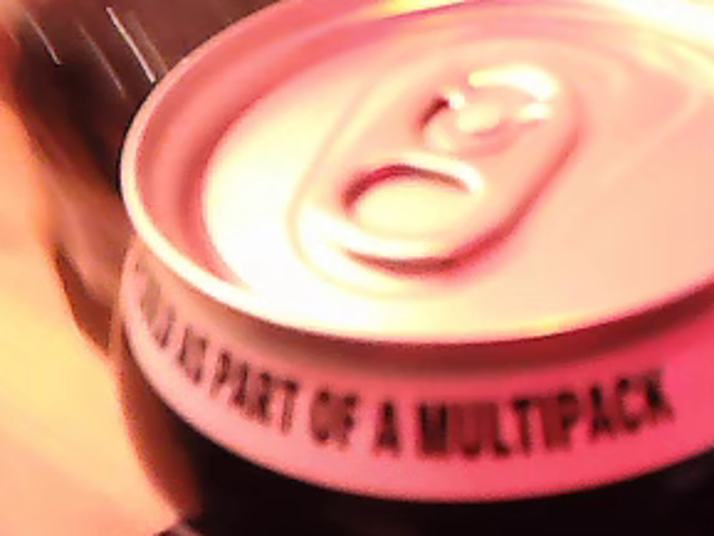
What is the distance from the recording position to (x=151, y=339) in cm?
8.4

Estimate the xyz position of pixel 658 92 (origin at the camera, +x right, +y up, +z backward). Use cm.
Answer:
(2.4, 1.4, -8.7)

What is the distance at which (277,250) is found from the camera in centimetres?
8.2

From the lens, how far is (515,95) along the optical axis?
9.0 centimetres

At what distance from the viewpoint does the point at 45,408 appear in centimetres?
37.5

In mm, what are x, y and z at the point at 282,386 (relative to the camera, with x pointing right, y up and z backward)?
(-5, -8, -74)

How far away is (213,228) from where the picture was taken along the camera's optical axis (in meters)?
0.086

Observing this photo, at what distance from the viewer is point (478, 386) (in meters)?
0.070

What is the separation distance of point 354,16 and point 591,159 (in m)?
0.031

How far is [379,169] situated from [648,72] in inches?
0.93

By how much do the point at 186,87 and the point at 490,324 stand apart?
0.037m

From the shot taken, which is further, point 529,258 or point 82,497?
point 82,497

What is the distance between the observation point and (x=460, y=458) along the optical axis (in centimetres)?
7.0

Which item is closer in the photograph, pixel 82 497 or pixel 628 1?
pixel 628 1

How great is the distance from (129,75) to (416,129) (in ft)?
0.727

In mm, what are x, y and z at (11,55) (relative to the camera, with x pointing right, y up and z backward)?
(-95, 59, -330)

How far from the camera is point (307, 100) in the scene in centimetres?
9.6

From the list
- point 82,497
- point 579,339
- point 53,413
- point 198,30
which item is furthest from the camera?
point 53,413

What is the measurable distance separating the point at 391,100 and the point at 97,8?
0.238 metres

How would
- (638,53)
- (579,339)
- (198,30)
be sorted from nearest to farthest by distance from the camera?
(579,339)
(638,53)
(198,30)

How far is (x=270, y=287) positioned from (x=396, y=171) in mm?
14

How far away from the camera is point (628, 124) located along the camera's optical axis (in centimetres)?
8.4

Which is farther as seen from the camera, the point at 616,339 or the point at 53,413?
the point at 53,413
